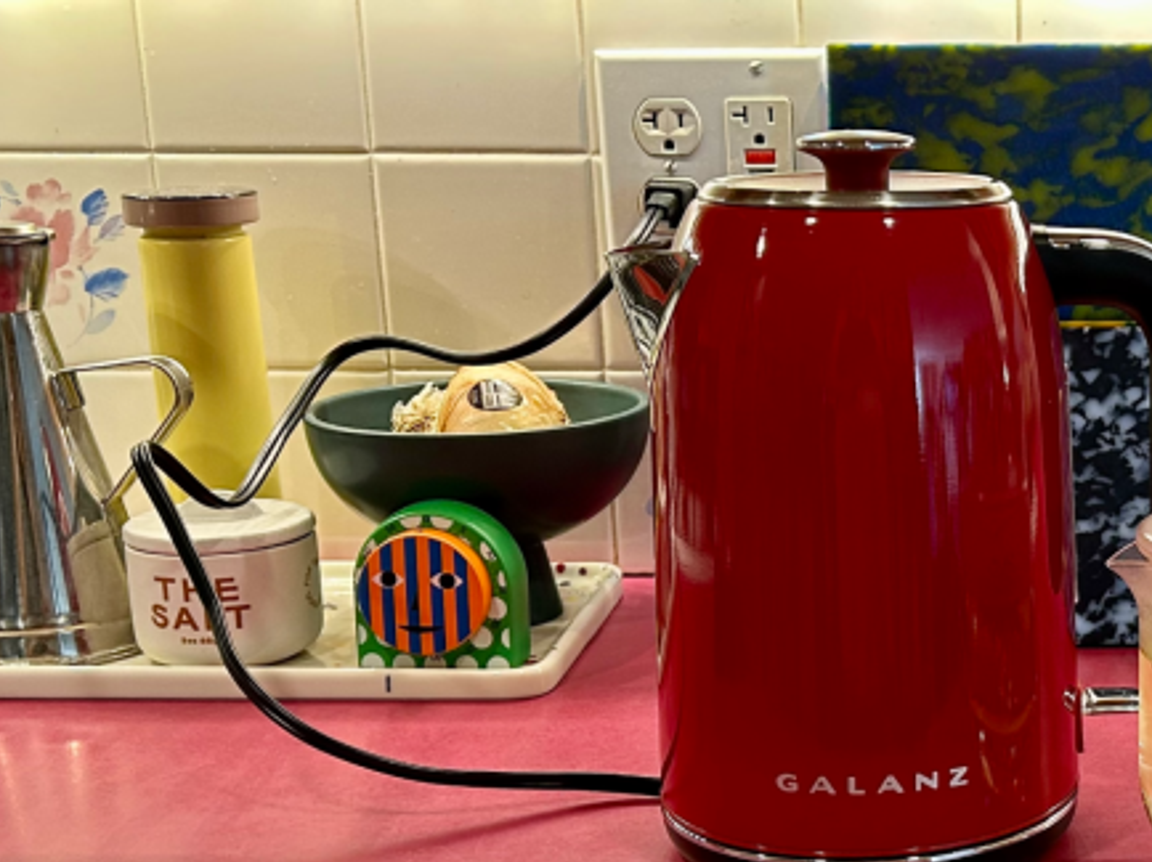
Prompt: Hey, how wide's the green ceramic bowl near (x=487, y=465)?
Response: 132 mm or so.

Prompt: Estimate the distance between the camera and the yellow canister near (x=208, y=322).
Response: Roughly 1296 mm.

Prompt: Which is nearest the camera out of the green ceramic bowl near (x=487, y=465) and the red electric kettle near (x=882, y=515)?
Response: The red electric kettle, I think.

